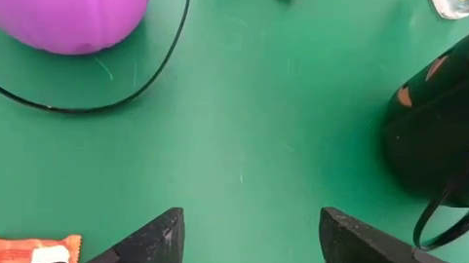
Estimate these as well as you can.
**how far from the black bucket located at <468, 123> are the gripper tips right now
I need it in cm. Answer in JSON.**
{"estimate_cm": 23.0}

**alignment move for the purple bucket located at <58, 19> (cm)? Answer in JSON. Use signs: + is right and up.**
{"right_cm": -13.0, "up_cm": 7.7}

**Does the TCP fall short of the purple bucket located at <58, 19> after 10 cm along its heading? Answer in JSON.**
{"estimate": true}

